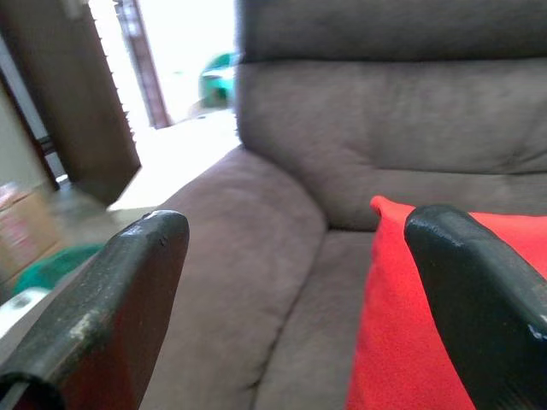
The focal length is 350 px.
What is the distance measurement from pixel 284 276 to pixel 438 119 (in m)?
0.37

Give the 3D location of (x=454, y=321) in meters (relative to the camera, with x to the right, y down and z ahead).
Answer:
(0.041, 0.027, 0.078)

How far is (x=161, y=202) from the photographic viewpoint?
103.7cm

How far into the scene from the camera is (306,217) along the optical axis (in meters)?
0.64

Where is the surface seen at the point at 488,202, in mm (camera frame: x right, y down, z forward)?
(365, -2, 589)

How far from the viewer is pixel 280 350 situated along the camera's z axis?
45.5 centimetres

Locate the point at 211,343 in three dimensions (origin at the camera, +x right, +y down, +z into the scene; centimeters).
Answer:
(-6.9, 15.7, 38.7)

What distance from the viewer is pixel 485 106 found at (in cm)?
56.6

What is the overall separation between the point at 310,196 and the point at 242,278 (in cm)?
27.1

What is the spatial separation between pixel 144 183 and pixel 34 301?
0.63m

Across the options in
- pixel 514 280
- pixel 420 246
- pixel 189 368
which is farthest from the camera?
pixel 189 368

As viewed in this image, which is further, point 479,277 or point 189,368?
point 189,368

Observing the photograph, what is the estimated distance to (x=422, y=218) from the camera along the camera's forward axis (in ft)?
0.30

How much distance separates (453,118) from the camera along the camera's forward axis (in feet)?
1.91

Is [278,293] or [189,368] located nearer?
[189,368]

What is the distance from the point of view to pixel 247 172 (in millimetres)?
678

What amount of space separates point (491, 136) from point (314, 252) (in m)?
0.35

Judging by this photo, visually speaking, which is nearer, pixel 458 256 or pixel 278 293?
pixel 458 256

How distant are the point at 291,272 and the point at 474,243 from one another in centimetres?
48.2

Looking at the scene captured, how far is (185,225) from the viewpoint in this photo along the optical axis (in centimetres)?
10.2

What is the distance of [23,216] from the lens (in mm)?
955

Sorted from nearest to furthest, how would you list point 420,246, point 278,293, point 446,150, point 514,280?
point 514,280 → point 420,246 → point 278,293 → point 446,150
